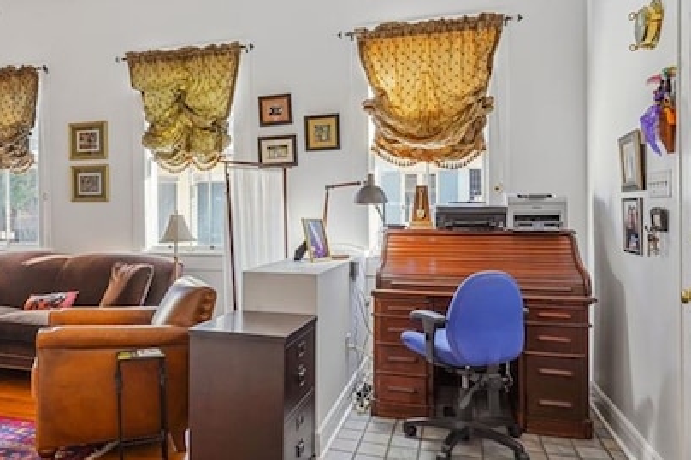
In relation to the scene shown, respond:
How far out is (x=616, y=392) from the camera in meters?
3.35

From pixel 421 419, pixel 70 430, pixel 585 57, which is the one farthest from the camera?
pixel 585 57

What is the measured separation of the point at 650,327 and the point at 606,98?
1496mm

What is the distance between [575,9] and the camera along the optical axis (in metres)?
4.03

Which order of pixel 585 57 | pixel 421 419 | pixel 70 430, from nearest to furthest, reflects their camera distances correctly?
pixel 70 430
pixel 421 419
pixel 585 57

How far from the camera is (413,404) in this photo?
3.36 m

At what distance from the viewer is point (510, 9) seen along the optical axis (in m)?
4.11

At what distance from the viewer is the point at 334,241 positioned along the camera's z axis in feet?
14.4

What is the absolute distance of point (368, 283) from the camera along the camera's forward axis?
4.27 m

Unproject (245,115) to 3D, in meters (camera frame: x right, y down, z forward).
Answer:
(-0.90, -1.01, 4.56)

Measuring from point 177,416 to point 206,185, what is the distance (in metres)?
2.51

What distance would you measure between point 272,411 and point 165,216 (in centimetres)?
313

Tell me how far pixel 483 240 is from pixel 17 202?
4628 mm

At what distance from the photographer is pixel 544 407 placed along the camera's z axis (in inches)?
128

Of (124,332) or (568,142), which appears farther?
(568,142)

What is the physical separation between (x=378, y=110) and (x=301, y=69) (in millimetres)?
802

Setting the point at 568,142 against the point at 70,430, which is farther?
the point at 568,142

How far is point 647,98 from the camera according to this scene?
111 inches

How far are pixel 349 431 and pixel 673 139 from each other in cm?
221

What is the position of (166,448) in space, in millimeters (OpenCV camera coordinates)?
(-913, 1109, 2596)

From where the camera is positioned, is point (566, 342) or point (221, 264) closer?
point (566, 342)

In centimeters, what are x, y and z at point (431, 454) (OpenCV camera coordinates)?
(44, 120, 292)

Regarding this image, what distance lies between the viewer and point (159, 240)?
4.88m
